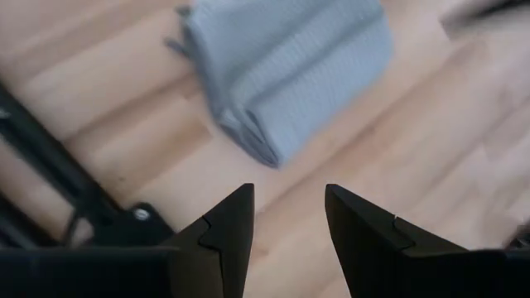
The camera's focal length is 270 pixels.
claw tip to the microfiber towel seen at (290, 55) distance: 7.5 inches.
